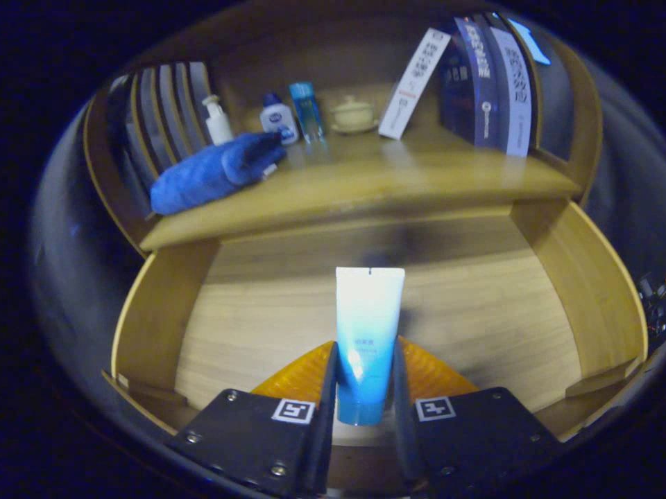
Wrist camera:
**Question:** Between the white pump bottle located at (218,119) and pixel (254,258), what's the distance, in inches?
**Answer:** 12.3

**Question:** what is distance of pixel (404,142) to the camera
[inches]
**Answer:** 11.2

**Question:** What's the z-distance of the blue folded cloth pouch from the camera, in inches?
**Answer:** 8.4

